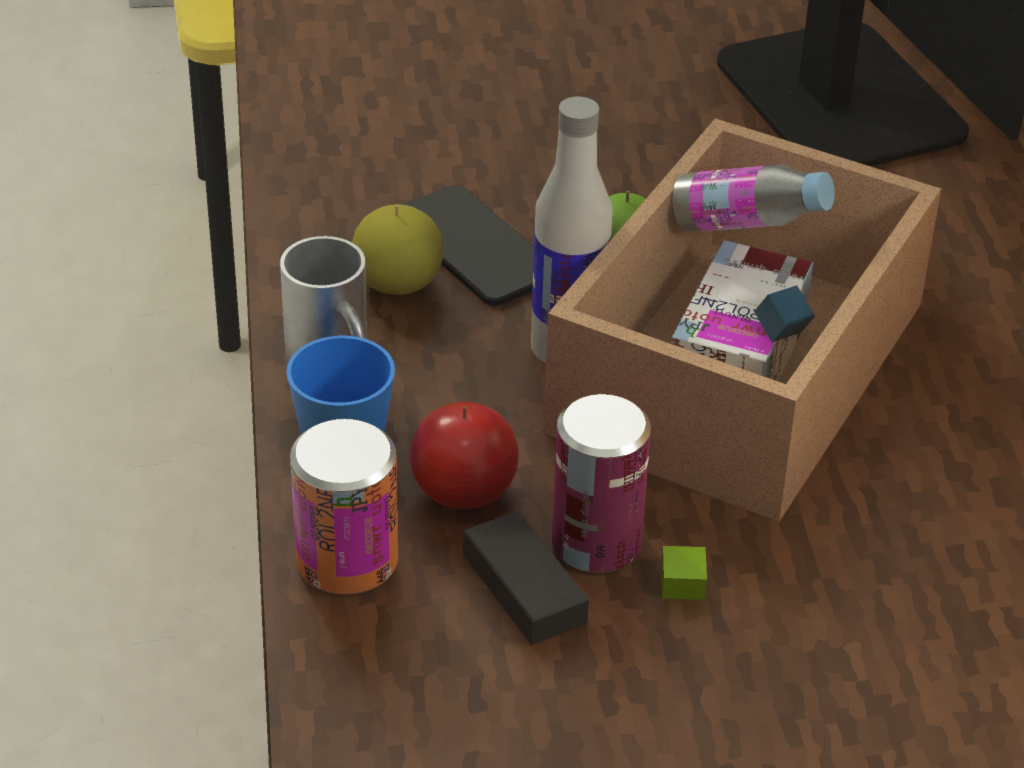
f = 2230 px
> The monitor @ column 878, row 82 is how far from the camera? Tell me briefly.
The range from the camera to the monitor @ column 878, row 82 is 212 centimetres.
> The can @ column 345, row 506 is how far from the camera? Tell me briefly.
The range from the camera to the can @ column 345, row 506 is 155 centimetres.
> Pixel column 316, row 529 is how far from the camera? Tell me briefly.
The range from the camera to pixel column 316, row 529 is 157 centimetres.
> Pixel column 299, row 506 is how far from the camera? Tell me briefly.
The range from the camera to pixel column 299, row 506 is 157 centimetres.
